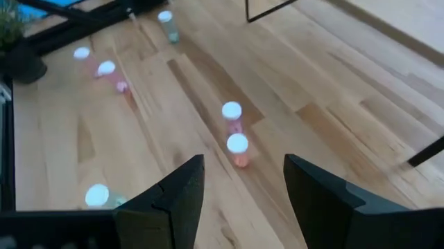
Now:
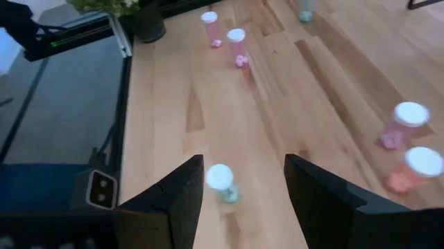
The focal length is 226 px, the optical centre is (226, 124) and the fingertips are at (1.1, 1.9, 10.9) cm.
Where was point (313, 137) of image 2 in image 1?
[185, 140]
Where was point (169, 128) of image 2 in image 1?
[62, 162]
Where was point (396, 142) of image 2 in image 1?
[239, 131]
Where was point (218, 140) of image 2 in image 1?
[109, 163]
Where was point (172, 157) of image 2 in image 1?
[69, 188]
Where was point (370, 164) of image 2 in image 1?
[224, 152]
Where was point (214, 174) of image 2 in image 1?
[93, 194]
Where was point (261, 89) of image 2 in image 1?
[141, 108]
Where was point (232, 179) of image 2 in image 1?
[108, 196]
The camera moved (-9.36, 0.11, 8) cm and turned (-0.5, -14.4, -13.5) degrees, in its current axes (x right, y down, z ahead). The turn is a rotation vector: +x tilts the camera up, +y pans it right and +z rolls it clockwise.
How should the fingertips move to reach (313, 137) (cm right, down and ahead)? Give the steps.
Match in image 1: (185, 140)
Lens distortion: small
With the camera's turn undone = (185, 140) rotated by (0.5, 14.4, 13.5) degrees = (239, 135)
Parallax in x = 239 − 313 = -74 px
Pixels from centre = 239 − 226 = 13 px
Depth = (focal length × move right − pixels from centre × move ahead) / parallax = (226 × (-9.36) − 13 × 8) / (-74) = (-2115.36 − 104) / (-74) = -2219.36 / (-74) = 30.0 cm
Right of the camera = (x − centre x) × depth / focal length = (313 − 226) × 30.0 / 226 = 11.5 cm
Down from the camera = (y − centre y) × depth / focal length = (137 − 124) × 30.0 / 226 = 1.7 cm
From the fingertips = (right, down, depth) − fingertips = (11.5, 1.7, 30.0) − (1.1, 1.9, 10.9) = (10.4, -0.2, 19.1) cm
Between the fingers? no
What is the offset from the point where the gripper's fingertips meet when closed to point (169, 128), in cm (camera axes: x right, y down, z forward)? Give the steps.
Match in image 1: (62, 162)
Lens distortion: small, but the parallax is too slight for a reliable depth
Depth by eye ≈ 35.3 cm
Right of the camera = (x − centre x) × depth / focal length = (169 − 226) × 35.3 / 226 = -8.9 cm
Down from the camera = (y − centre y) × depth / focal length = (128 − 124) × 35.3 / 226 = 0.6 cm
From the fingertips = (right, down, depth) − fingertips = (-8.9, 0.6, 35.3) − (1.1, 1.9, 10.9) = (-10.0, -1.3, 24.4) cm
Between the fingers? no
